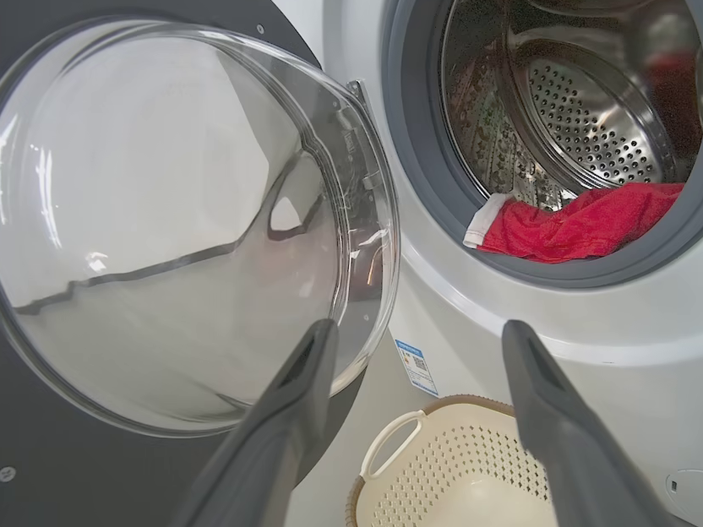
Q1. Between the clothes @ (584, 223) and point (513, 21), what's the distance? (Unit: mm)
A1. Somewhere around 340 millimetres.

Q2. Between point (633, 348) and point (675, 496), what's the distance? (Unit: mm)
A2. Somewhere around 176 millimetres.

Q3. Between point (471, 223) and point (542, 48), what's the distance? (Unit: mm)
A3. Somewhere around 309 millimetres.

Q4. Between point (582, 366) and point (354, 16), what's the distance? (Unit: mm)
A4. Somewhere around 403 millimetres.

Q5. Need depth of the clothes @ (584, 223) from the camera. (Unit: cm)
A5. About 35.5 centimetres.

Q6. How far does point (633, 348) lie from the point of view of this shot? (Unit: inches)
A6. Depth: 13.1 inches.

